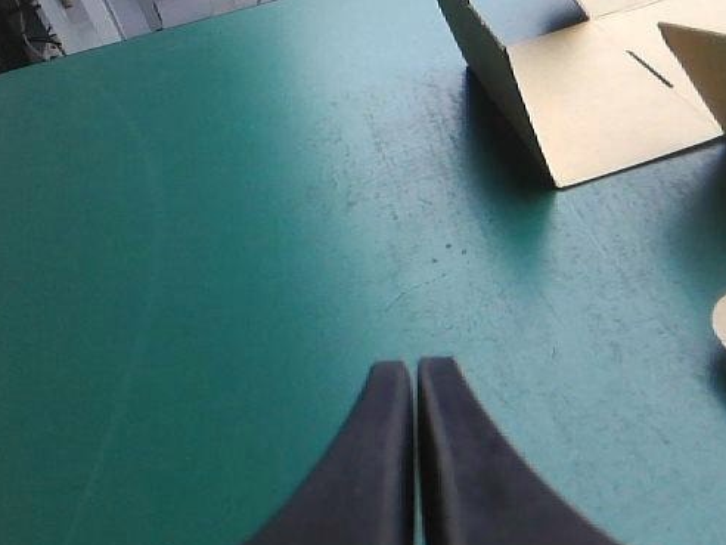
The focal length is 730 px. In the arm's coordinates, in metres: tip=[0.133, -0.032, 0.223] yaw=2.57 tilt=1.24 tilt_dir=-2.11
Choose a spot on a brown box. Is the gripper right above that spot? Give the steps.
Brown box: at (632, 111)
Where the gripper would land: below the image
Offset right in the image ≈ 0.133 m
Offset up in the image ≈ 0.334 m
Image right, in the arm's axes = (cos(yaw), sin(yaw)) = (cos(2.57), sin(2.57)) = (-0.841, 0.541)
Image up, in the arm's axes = (-sin(yaw), cos(yaw)) = (-0.541, -0.841)
Move = offset right * image right + offset up * image up = 0.133 * (-0.841, 0.541) + 0.334 * (-0.541, -0.841) = (-0.293, -0.209) m
New position = tip + move = (0.133, -0.032) + (-0.293, -0.209) = (-0.160, -0.241) m
Distance to move = sqrt((-0.293)^2 + (-0.209)^2) = 0.360 m
Lined up (within 0.02 m)? 0.360 >= 0.02, so no
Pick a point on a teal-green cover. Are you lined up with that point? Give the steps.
Teal-green cover: at (205, 288)
Where the gripper would land: below the image
Offset right in the image ≈ -0.132 m
Offset up in the image ≈ 0.225 m
Image right, in the arm's axes = (cos(yaw), sin(yaw)) = (cos(2.57), sin(2.57)) = (-0.841, 0.541)
Image up, in the arm's axes = (-sin(yaw), cos(yaw)) = (-0.541, -0.841)
Move = offset right * image right + offset up * image up = -0.132 * (-0.841, 0.541) + 0.225 * (-0.541, -0.841) = (-0.011, -0.261) m
New position = tip + move = (0.133, -0.032) + (-0.011, -0.261) = (0.122, -0.293) m
Distance to move = sqrt((-0.011)^2 + (-0.261)^2) = 0.261 m
Lined up (within 0.02 m)? 0.261 >= 0.02, so no
